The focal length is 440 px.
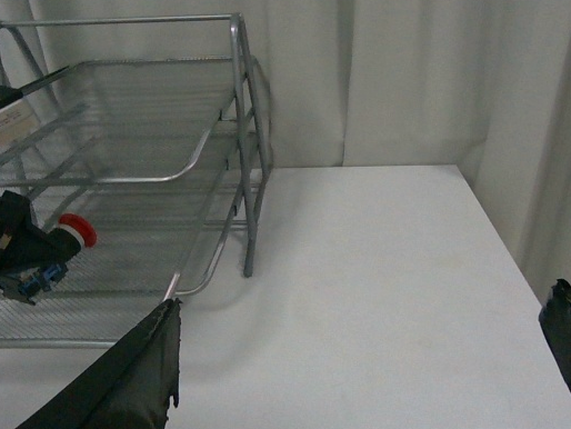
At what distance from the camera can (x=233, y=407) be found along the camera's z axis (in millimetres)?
380

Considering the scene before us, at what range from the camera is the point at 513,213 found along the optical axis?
27.68 inches

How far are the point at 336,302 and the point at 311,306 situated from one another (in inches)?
1.06

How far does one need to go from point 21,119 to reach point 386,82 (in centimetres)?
49.4

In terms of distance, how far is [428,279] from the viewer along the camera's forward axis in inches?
19.88

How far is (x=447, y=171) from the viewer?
0.712 meters

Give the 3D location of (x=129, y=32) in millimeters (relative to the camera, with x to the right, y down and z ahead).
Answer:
(-222, -259, 631)

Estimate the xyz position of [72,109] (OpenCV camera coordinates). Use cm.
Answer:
(-30.6, -15.2, 64.6)

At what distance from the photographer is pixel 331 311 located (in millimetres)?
470

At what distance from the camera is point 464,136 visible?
706 millimetres

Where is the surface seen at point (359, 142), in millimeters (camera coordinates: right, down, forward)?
(122, -118, 721)

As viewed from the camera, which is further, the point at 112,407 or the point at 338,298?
the point at 338,298

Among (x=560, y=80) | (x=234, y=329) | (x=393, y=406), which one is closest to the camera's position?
(x=393, y=406)

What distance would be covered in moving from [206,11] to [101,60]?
0.175 metres

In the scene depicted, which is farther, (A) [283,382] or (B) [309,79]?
(B) [309,79]

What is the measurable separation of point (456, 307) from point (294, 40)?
413 millimetres

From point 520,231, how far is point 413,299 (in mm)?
341

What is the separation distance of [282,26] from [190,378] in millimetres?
459

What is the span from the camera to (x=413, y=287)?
0.495m

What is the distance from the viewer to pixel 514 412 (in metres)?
0.356

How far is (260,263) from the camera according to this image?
1.781 ft

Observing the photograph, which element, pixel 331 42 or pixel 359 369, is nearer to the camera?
pixel 359 369

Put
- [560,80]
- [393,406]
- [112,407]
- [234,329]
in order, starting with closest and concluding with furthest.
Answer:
[112,407] → [393,406] → [234,329] → [560,80]
